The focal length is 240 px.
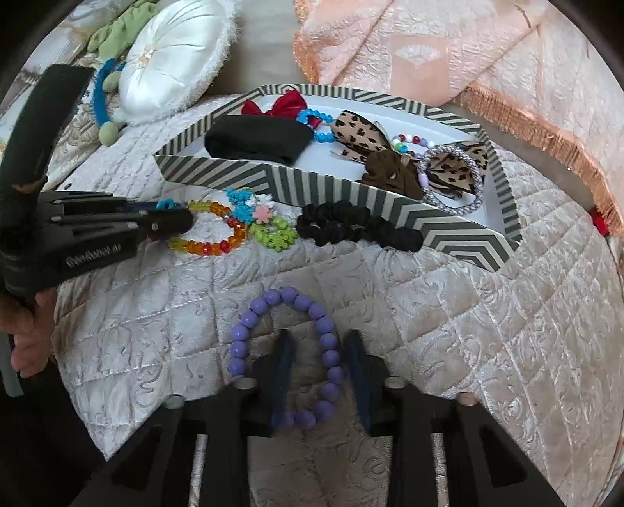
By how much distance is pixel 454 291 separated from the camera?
138mm

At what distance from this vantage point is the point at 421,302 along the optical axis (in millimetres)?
135

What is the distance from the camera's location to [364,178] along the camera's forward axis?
0.163m

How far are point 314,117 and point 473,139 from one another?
0.215 metres

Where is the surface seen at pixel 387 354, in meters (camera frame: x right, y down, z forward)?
(0.039, 0.041, 0.119)

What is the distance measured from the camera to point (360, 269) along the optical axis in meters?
0.148

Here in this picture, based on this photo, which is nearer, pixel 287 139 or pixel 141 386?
pixel 141 386

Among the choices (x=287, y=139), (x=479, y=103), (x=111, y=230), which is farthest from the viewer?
(x=479, y=103)

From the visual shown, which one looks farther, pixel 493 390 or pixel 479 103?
pixel 479 103

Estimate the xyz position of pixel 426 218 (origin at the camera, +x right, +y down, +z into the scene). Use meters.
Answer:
(0.069, -0.036, 0.134)

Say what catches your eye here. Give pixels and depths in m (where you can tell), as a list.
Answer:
- black scrunchie (357, 225): 0.152 m
- purple bead bracelet (330, 358)

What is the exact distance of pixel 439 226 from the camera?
134 mm

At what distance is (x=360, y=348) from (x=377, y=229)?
0.077m

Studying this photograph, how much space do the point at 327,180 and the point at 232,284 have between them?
0.288ft

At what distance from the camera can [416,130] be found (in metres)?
0.253

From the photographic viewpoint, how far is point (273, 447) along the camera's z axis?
0.305 ft

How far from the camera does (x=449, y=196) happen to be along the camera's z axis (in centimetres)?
18.0

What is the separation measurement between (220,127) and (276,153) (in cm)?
6.8
